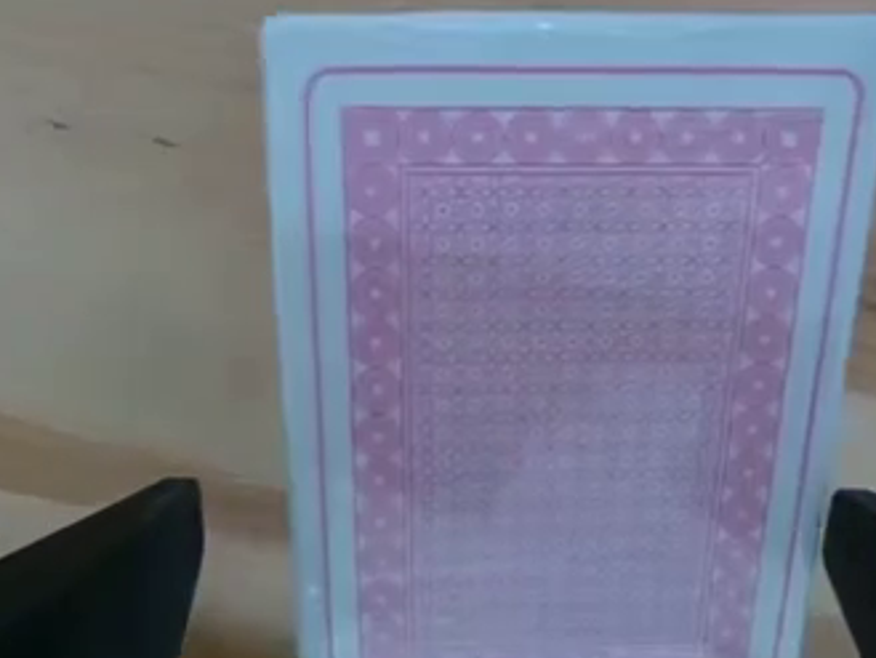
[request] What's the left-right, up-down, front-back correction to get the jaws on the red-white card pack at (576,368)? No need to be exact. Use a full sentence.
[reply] Using the gripper's own axes, the move from the fingertips to the red-white card pack at (576,368) is 0 cm to the right, 2 cm up and 1 cm back.
